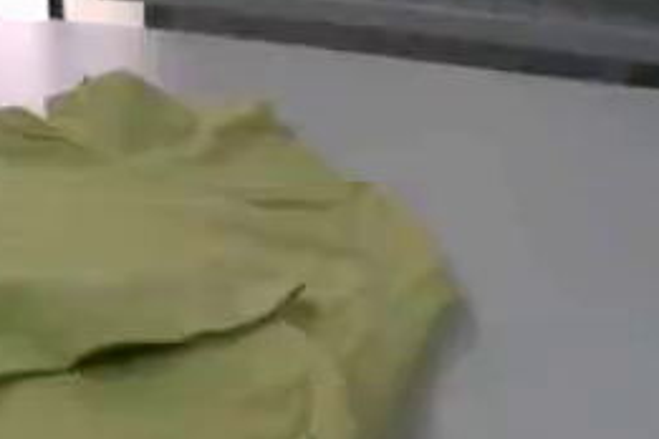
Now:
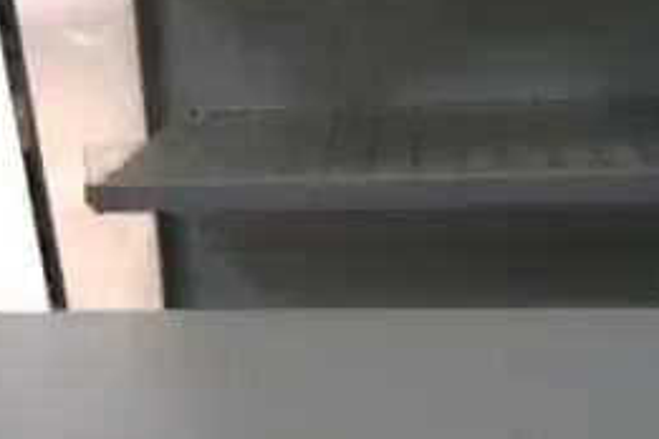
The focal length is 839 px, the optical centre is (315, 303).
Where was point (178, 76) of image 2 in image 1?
out of view
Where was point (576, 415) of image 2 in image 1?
[449, 112]
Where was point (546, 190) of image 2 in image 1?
[487, 31]
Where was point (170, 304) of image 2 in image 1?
hidden
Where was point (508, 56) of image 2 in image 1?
out of view
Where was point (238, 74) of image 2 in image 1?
out of view
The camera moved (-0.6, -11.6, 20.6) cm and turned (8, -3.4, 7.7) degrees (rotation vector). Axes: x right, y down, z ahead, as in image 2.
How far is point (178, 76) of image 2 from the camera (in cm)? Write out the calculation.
In image 1: out of view, so can't triangulate
Depth by eye ≈ 137.5 cm
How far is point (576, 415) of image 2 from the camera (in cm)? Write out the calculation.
In image 1: (449, 112)
Lens distortion: small
With the camera's turn undone = (449, 112) rotated by (-8, 3.4, -7.7) degrees = (478, 211)
Shift in y = 211 − 415 = -204 px
Pixels from centre = 211 − 303 = -92 px
Depth = (focal length × move down − pixels from centre × move ahead) ÷ shift = (839 × (-11.6) − (-92) × 20.6) ÷ (-204) = (-9732.4 − (-1895.2)) ÷ (-204) = -7837.2 ÷ (-204) = 38.4 cm
